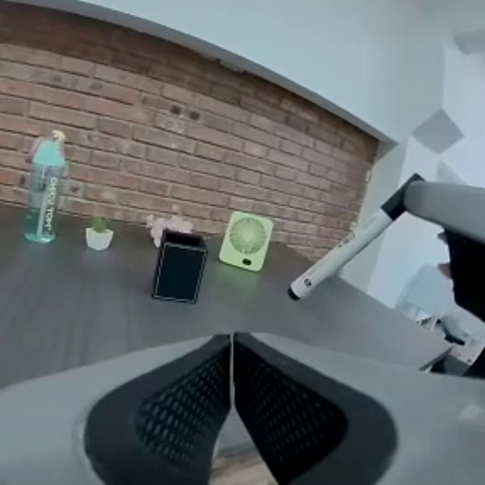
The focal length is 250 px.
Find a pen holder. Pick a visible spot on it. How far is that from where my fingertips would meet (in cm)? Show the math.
Where the fingertips would meet: pixel (257, 327), depth ≈ 11.0 cm
Pen holder: pixel (181, 254), depth ≈ 47.5 cm
Forward = object depth − fingertip depth = 47.5 − 11.0 = 36.5 cm
Right of the fingertips ≈ -11.9 cm
Down from the fingertips ≈ 3.1 cm
Straight-line distance = √(forward² + right² + down²) = √(36.5² + (-11.9)² + 3.1²) = 38.5 cm
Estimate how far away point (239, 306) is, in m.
0.537
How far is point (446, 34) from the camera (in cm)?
103.2
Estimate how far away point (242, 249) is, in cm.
78.2
